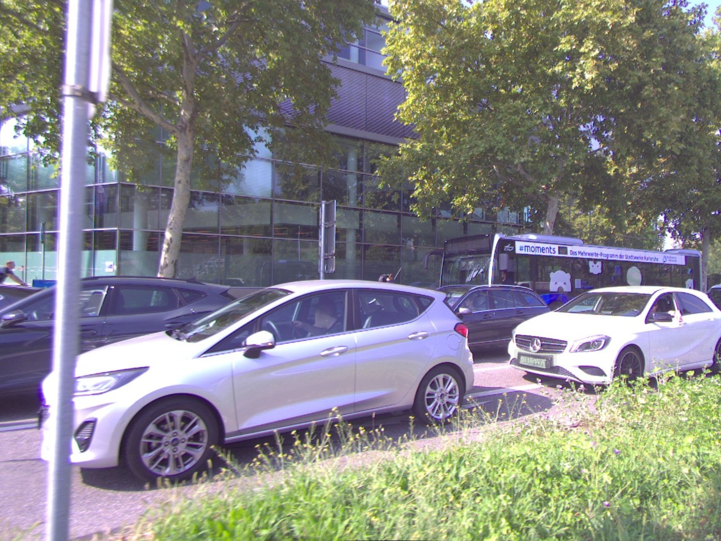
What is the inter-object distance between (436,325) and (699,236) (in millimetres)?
30091

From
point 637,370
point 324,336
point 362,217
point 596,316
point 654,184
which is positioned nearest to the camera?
point 324,336

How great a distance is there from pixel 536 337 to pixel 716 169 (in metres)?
24.7

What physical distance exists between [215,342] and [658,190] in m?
28.1

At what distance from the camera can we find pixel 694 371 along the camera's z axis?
7.14 meters

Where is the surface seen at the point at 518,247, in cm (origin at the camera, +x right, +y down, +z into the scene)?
(465, -65, 1275)

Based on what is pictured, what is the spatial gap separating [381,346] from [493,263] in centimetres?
886

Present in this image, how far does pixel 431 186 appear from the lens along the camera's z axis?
20258mm

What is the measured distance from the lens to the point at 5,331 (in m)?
5.13

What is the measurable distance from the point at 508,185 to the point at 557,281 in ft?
41.0

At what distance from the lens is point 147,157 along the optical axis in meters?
14.7

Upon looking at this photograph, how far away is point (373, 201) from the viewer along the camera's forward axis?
30.7 metres

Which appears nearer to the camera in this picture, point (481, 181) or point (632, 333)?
point (632, 333)

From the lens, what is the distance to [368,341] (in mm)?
4177

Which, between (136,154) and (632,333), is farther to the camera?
(136,154)

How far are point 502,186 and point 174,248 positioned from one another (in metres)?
18.7

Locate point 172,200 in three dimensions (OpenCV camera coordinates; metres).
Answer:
(-5.09, -1.83, 12.51)

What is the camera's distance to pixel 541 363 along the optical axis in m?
6.11

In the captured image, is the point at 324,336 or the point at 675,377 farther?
the point at 675,377

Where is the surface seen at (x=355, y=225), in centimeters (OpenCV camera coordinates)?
(-29, -312, 3218)

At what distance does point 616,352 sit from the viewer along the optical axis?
18.8 feet

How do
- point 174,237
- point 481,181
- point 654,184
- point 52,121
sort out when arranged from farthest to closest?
point 654,184 → point 481,181 → point 174,237 → point 52,121

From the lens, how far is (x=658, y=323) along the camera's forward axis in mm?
6315
